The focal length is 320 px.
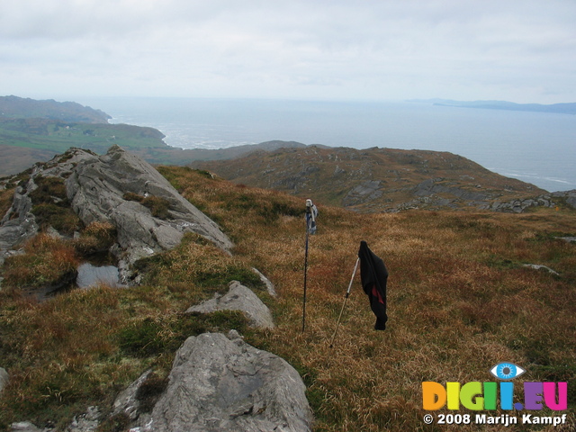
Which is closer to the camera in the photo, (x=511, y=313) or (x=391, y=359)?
(x=391, y=359)

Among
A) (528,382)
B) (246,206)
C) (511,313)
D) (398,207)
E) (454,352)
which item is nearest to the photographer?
(528,382)

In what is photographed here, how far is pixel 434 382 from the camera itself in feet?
25.2

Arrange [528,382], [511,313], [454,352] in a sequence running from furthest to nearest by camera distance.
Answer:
[511,313] → [454,352] → [528,382]

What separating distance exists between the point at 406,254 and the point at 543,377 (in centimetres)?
982

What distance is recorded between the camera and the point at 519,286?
539 inches

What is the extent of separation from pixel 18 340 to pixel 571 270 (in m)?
22.0

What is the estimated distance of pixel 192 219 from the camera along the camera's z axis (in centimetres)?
1848

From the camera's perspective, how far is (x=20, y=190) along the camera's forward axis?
21969mm

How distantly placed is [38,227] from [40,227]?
0.15 metres

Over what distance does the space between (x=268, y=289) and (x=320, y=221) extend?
13.3 m

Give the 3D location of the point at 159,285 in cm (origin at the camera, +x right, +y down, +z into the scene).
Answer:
(-469, 255, 1166)

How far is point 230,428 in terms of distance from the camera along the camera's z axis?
5.61m

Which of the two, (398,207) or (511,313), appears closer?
(511,313)

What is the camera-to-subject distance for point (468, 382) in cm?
754

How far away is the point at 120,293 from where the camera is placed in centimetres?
1067

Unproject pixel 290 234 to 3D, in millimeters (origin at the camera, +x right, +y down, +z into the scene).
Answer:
(154, 1260, 21750)

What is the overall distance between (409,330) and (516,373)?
9.56ft

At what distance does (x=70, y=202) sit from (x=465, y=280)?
21.7 metres

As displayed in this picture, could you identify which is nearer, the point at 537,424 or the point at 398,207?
the point at 537,424

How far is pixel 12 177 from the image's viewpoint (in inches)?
1367

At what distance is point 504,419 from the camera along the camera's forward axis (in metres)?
6.79

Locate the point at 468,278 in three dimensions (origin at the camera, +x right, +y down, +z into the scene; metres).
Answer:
(8.14, 2.82, 14.37)
